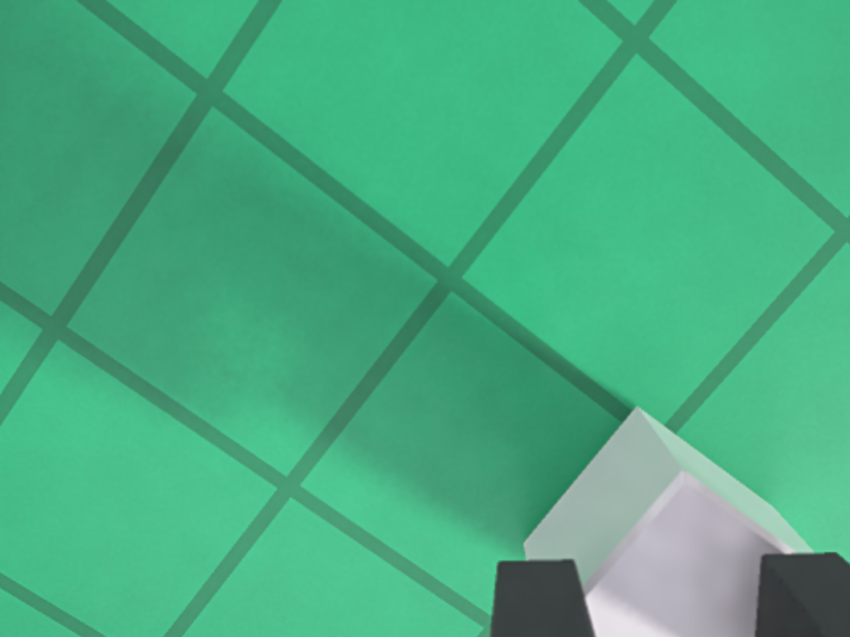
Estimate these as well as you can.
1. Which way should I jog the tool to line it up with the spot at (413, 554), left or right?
I'd say left.
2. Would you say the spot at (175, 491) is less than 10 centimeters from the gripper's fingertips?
Yes
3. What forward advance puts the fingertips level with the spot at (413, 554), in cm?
The spot at (413, 554): 3.2 centimeters.
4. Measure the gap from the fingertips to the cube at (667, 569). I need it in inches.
Around 0.3 inches to the cube at (667, 569).
